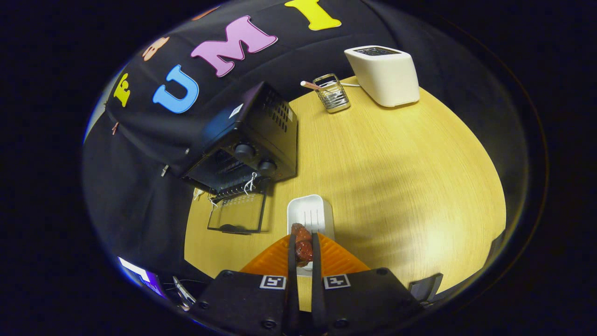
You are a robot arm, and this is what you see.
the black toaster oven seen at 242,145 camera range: 24 centimetres.
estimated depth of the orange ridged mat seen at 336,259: 9 centimetres.
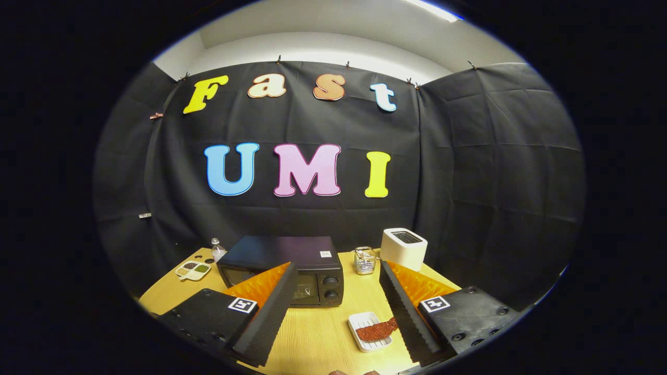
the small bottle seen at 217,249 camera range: 45 centimetres.
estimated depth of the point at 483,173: 68 centimetres.
